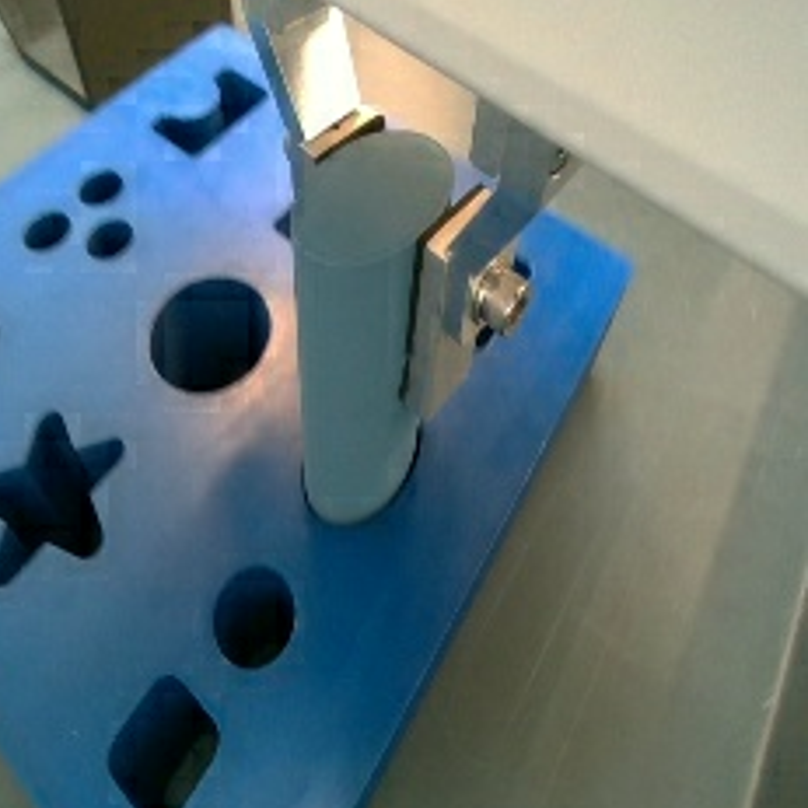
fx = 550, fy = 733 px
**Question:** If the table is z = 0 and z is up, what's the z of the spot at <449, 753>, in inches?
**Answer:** It's 0.0 inches up.

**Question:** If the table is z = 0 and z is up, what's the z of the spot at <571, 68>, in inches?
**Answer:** It's 6.2 inches up.

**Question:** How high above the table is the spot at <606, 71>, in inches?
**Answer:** Its height is 6.2 inches.

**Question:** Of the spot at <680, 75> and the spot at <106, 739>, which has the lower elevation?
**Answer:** The spot at <106, 739> is lower.

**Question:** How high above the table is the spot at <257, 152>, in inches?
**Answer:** Its height is 1.9 inches.

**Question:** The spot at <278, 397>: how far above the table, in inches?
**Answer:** It's 1.9 inches up.

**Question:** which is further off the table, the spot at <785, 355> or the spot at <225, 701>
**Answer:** The spot at <225, 701> is higher.

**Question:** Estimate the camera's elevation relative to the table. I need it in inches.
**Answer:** The camera is at 7.6 inches.

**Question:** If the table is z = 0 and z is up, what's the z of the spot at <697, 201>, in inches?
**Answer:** Its height is 6.0 inches.

